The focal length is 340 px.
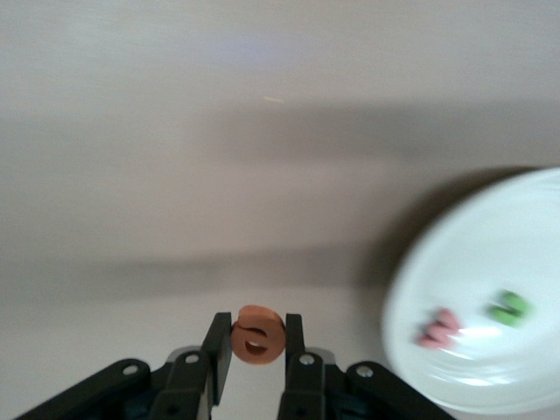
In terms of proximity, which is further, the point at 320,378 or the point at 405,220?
the point at 405,220

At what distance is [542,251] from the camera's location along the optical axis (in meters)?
0.233

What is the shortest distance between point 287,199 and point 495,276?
16.0 cm

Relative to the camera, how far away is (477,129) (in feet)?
0.668

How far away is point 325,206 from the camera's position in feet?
0.714

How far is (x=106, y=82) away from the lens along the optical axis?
0.603 feet

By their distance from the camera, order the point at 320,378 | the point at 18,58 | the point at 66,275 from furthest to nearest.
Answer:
the point at 66,275, the point at 18,58, the point at 320,378

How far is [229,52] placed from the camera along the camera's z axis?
181 millimetres

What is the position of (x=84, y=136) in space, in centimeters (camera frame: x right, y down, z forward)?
(-11.4, -4.3, 19.4)

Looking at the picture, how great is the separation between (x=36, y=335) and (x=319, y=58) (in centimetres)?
27.2

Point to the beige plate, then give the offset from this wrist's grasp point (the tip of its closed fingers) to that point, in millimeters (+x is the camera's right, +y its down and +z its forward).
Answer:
(490,289), offset (162, -3, 79)

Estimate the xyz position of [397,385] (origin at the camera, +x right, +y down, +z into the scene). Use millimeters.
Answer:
(35, 53, 103)

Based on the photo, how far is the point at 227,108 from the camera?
192 mm

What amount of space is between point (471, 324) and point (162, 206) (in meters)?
0.240

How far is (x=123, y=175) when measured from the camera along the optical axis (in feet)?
0.668

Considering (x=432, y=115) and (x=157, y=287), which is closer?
(x=432, y=115)

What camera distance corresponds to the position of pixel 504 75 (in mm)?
193

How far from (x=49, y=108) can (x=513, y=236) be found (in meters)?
0.298
